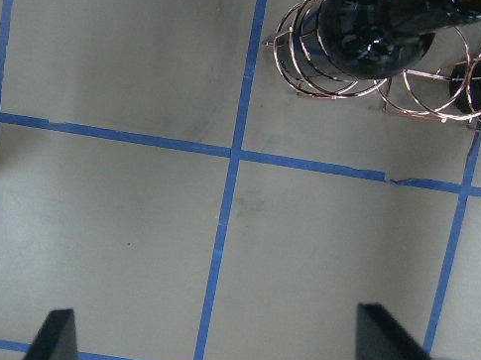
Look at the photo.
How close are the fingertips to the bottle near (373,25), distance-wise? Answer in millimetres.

about 203 mm

